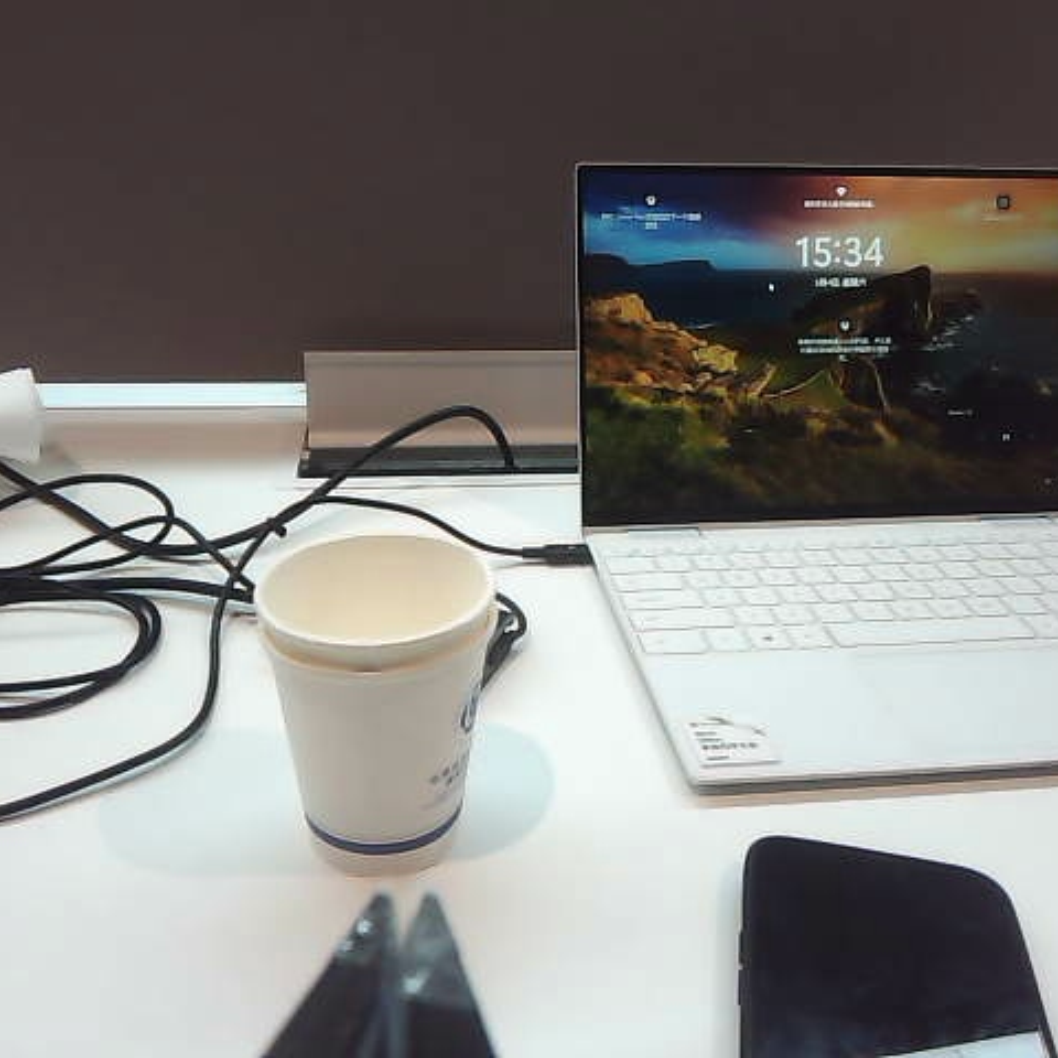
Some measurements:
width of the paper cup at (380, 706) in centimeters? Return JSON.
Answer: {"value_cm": 6.4}
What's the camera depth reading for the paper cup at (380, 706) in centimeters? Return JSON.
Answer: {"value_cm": 28.7}
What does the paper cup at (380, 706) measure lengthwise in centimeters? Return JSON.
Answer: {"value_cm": 10.4}
